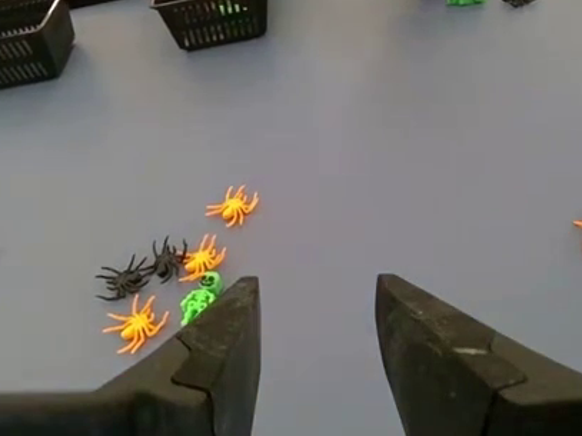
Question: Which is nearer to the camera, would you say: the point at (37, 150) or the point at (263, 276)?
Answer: point at (263, 276)

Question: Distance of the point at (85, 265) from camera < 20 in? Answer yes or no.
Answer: yes

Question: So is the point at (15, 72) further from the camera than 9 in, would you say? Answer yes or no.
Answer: yes

